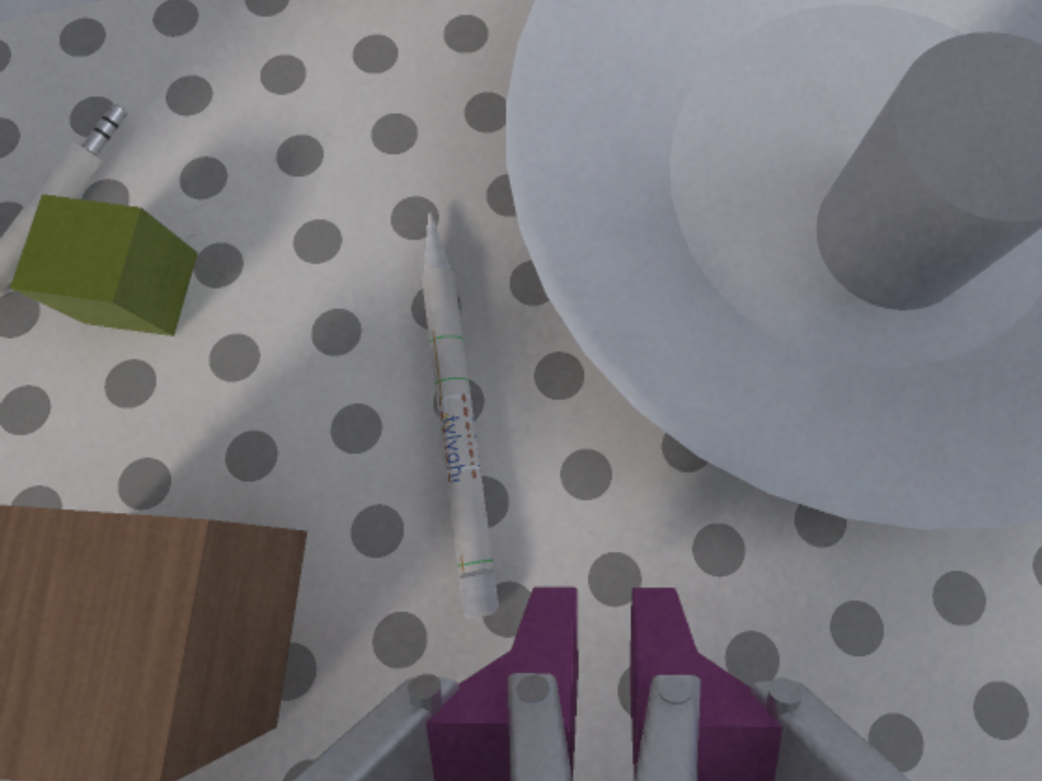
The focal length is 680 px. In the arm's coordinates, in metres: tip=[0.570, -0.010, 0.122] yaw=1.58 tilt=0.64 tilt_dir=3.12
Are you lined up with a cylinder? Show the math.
Cylinder: at (961, 170)
Going straight down, the gripper lands at: (600, 620)
Offset right in the picture ≈ 0.062 m
Offset up in the picture ≈ 0.081 m
Picture right, in the arm's axes = (cos(yaw), sin(yaw)) = (cos(1.58), sin(1.58)) = (-0.009, 1.000)
Picture up, in the arm's axes = (-sin(yaw), cos(yaw)) = (-1.000, -0.009)
Move = offset right * picture right + offset up * picture up = 0.062 * (-0.009, 1.000) + 0.081 * (-1.000, -0.009) = (-0.082, 0.061) m
Target = tip + move = (0.570, -0.010) + (-0.082, 0.061) = (0.488, 0.051) m
Distance to move = sqrt((-0.082)^2 + 0.061^2) = 0.102 m
Lined up (within 0.02 m)? 0.102 >= 0.02, so no
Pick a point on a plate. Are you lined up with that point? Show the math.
Plate: at (734, 291)
Going straight down, the gripper lands at: (600, 620)
Offset right in the picture ≈ 0.031 m
Offset up in the picture ≈ 0.076 m
Picture right, in the arm's axes = (cos(yaw), sin(yaw)) = (cos(1.58), sin(1.58)) = (-0.009, 1.000)
Picture up, in the arm's axes = (-sin(yaw), cos(yaw)) = (-1.000, -0.009)
Move = offset right * picture right + offset up * picture up = 0.031 * (-0.009, 1.000) + 0.076 * (-1.000, -0.009) = (-0.076, 0.030) m
Target = tip + move = (0.570, -0.010) + (-0.076, 0.030) = (0.494, 0.020) m
Distance to move = sqrt((-0.076)^2 + 0.030^2) = 0.082 m
Lined up (within 0.02 m)? 0.082 >= 0.02, so no
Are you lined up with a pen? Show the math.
Pen: at (458, 432)
Going straight down, the gripper lands at: (600, 620)
Offset right in the picture ≈ -0.032 m
Offset up in the picture ≈ 0.040 m
Picture right, in the arm's axes = (cos(yaw), sin(yaw)) = (cos(1.58), sin(1.58)) = (-0.009, 1.000)
Picture up, in the arm's axes = (-sin(yaw), cos(yaw)) = (-1.000, -0.009)
Move = offset right * picture right + offset up * picture up = -0.032 * (-0.009, 1.000) + 0.040 * (-1.000, -0.009) = (-0.040, -0.032) m
Target = tip + move = (0.570, -0.010) + (-0.040, -0.032) = (0.530, -0.042) m
Distance to move = sqrt((-0.040)^2 + (-0.032)^2) = 0.051 m
Lined up (within 0.02 m)? 0.051 >= 0.02, so no
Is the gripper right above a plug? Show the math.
Plug: at (62, 183)
Going straight down, the gripper lands at: (600, 620)
Offset right in the picture ≈ -0.129 m
Offset up in the picture ≈ 0.100 m
Picture right, in the arm's axes = (cos(yaw), sin(yaw)) = (cos(1.58), sin(1.58)) = (-0.009, 1.000)
Picture up, in the arm's axes = (-sin(yaw), cos(yaw)) = (-1.000, -0.009)
Move = offset right * picture right + offset up * picture up = -0.129 * (-0.009, 1.000) + 0.100 * (-1.000, -0.009) = (-0.099, -0.130) m
Target = tip + move = (0.570, -0.010) + (-0.099, -0.130) = (0.471, -0.140) m
Distance to move = sqrt((-0.099)^2 + (-0.130)^2) = 0.163 m
Lined up (within 0.02 m)? 0.163 >= 0.02, so no
